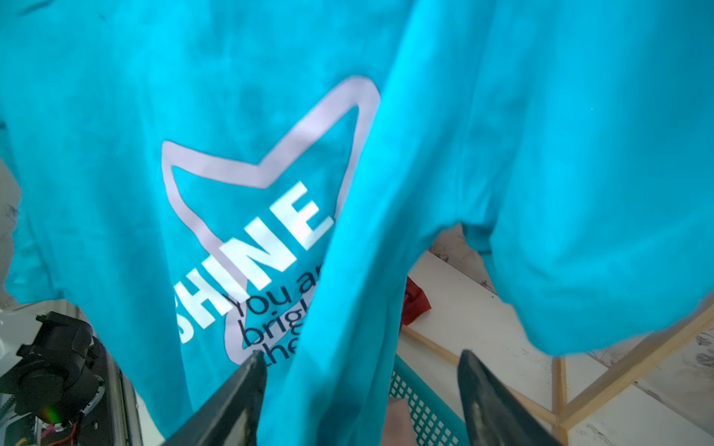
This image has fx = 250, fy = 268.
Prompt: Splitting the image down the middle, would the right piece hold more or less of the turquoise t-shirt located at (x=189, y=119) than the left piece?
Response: Less.

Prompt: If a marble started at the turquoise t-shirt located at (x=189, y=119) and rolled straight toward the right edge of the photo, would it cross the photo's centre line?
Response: Yes.

